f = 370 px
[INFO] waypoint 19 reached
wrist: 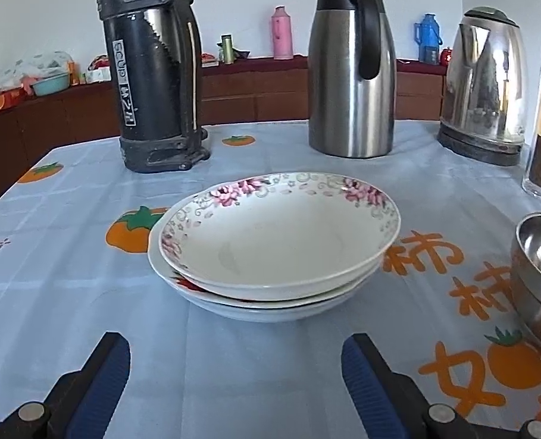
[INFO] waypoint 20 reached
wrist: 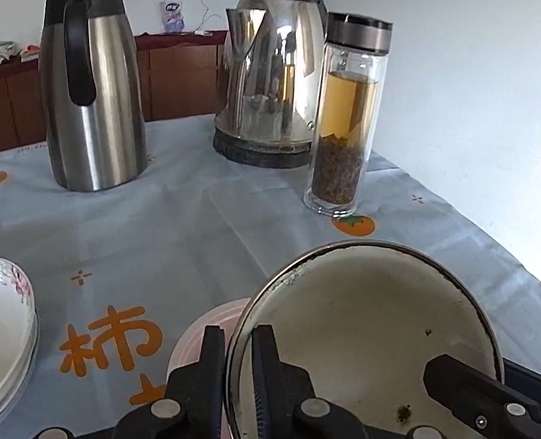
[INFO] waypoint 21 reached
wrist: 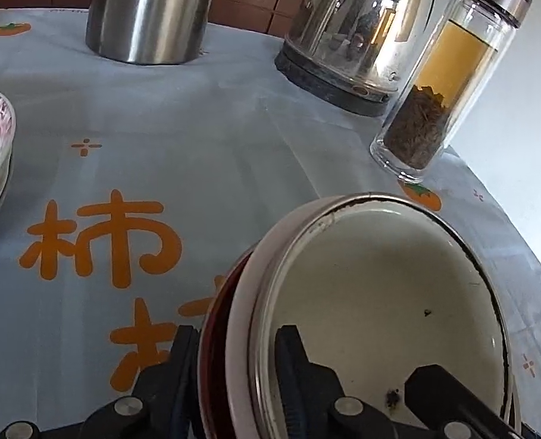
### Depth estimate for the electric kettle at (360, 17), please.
36.3 cm

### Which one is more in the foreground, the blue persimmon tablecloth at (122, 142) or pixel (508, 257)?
the blue persimmon tablecloth at (122, 142)

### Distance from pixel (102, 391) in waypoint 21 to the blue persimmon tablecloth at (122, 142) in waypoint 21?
16.4 cm

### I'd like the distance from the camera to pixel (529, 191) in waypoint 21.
37.5 cm

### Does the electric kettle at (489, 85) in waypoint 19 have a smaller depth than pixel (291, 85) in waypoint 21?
nope

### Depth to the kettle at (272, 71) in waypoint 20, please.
44.7 cm

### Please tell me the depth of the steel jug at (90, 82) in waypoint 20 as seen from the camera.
30.7 cm

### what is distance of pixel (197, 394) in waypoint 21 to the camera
8.2 cm

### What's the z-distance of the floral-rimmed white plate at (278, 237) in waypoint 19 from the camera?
32.0 cm

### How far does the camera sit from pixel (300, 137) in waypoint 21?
31.3 cm

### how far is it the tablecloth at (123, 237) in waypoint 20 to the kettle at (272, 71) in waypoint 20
27.8 cm

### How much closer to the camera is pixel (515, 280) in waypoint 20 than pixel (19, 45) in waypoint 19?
171.3 cm

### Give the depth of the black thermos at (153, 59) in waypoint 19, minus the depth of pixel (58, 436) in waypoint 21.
35.2 cm

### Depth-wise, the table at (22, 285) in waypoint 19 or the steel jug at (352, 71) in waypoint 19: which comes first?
the table

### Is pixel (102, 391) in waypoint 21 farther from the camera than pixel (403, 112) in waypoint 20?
nope

